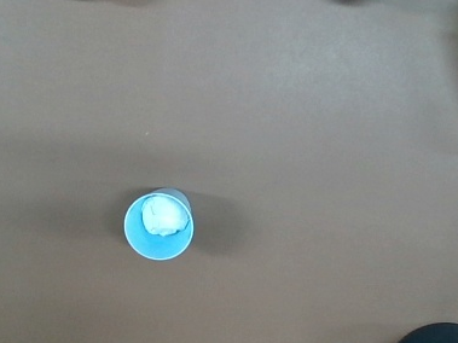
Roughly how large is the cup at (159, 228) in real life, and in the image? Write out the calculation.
Actual size ≈ 8.4 cm
Edges: (159, 189), (159, 260)
Apparent size = 260 - 189 = 71 px
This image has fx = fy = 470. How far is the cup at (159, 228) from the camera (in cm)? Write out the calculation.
Depth = focal length · actual size / apparent size = 470 · 8.4 / 71 = 55.6 cm
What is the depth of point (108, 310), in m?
0.622
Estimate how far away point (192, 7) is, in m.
0.546
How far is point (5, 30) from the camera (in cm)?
55.6
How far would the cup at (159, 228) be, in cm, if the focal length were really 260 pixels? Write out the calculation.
Depth = focal length · actual size / apparent size = 260 · 8.4 / 71 = 30.8 cm
